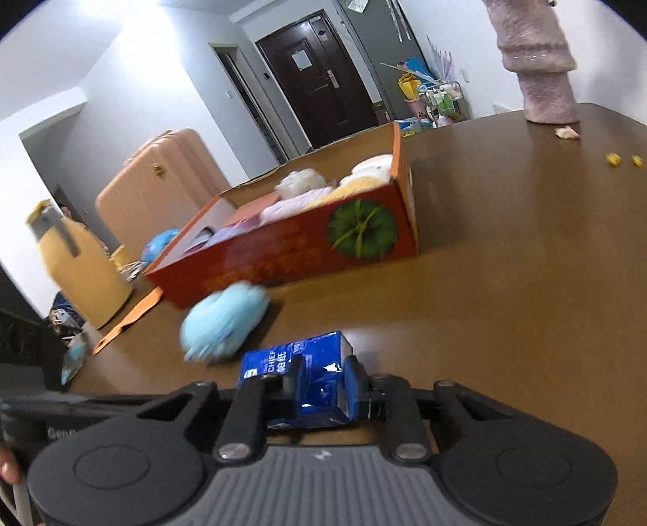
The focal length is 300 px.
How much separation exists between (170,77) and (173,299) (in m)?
2.891

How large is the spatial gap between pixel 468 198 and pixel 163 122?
10.274ft

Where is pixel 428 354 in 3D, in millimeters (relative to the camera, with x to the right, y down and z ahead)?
(62, 37, 171)

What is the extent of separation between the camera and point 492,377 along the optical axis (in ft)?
0.457

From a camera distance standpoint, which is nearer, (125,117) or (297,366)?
(297,366)

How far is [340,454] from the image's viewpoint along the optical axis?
58 mm

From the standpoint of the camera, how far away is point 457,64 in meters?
1.260

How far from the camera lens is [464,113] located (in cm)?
151.4

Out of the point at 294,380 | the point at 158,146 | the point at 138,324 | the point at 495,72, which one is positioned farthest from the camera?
the point at 495,72

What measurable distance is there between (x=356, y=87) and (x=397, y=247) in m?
4.585

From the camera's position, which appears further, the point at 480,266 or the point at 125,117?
the point at 125,117

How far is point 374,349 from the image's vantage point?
0.193 meters

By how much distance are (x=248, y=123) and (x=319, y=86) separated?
164.0cm

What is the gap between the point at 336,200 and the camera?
0.709 feet

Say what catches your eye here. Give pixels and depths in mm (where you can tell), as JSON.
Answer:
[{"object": "tissue pack", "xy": [311, 378]}, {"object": "yellow jug", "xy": [73, 259], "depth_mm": 452}, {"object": "orange suitcase", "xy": [158, 190], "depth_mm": 535}]

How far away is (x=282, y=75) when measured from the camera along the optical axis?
368.8cm

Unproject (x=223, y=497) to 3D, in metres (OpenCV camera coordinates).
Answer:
(-0.018, 0.037, 0.042)

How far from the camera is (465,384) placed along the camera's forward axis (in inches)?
5.69
